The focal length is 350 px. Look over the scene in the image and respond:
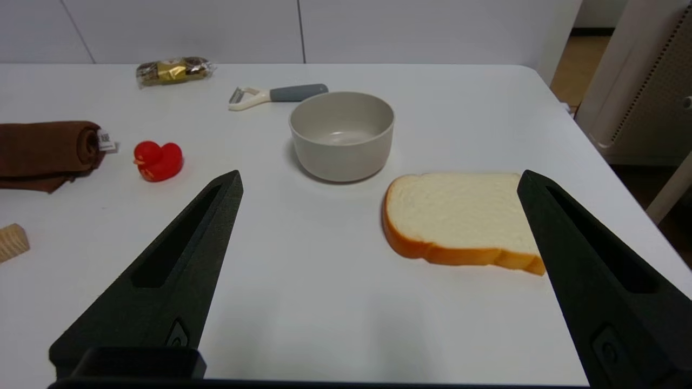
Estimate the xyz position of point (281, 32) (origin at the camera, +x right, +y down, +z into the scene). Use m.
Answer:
(-0.117, -0.292, 0.612)

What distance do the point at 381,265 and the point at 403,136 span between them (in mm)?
205

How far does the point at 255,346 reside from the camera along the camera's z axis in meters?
0.25

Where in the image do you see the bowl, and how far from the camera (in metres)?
(342, 134), 0.441 metres

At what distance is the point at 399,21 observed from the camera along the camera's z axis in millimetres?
594

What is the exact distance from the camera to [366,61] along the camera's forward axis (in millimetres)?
639

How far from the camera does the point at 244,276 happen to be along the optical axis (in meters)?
0.30

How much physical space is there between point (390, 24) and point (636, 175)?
1.55 m

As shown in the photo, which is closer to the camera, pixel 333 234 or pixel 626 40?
pixel 333 234

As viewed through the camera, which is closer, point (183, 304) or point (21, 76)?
point (183, 304)

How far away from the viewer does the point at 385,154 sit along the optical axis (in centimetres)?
37.4

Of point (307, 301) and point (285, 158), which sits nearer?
point (307, 301)

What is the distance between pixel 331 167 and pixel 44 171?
31.6 cm

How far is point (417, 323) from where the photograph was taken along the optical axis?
26.3 centimetres

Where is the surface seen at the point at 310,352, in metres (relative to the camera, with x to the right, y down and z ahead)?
(-0.027, 0.109, 0.249)

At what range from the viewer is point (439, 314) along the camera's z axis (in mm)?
268

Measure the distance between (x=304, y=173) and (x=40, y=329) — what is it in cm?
26.0

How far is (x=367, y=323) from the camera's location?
26.4 centimetres
